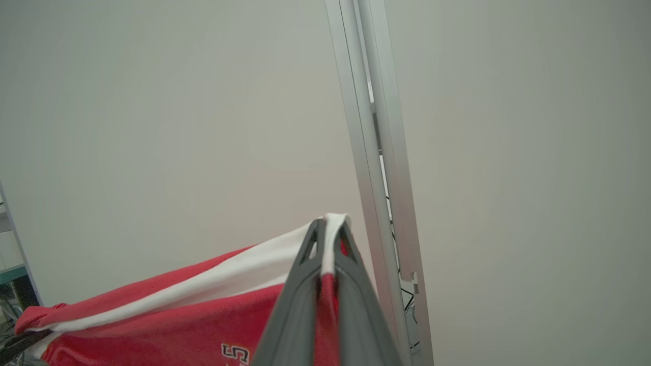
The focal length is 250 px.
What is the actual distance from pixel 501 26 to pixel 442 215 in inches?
9.56

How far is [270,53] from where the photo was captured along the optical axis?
14.22 inches

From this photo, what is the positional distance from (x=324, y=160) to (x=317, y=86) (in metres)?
0.105

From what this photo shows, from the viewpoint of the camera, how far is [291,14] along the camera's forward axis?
34.4 centimetres

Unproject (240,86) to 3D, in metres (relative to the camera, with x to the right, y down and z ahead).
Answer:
(-0.130, -0.178, 0.379)

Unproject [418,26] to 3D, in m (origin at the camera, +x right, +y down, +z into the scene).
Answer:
(0.121, -0.230, 0.320)

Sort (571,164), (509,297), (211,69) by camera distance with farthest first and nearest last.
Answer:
(211,69) > (509,297) > (571,164)

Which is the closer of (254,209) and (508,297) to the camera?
(508,297)

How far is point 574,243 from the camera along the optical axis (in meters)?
0.297

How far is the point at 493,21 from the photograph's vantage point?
293 mm

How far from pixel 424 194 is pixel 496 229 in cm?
10.1

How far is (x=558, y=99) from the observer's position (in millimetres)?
282

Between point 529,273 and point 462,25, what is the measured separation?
33.0 cm

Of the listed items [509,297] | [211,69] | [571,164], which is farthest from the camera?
[211,69]

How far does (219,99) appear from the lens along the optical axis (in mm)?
391

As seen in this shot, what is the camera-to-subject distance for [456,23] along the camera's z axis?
0.307 m

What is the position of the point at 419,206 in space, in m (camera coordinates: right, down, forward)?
(0.136, 0.006, 0.363)

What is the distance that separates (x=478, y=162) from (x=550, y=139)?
3.18 inches

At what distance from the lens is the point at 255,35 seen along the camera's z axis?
1.180 feet

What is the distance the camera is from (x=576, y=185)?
11.31 inches

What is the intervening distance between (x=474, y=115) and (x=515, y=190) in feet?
0.358

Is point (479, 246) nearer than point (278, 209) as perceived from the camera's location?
Yes

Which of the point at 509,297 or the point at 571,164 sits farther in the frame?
the point at 509,297
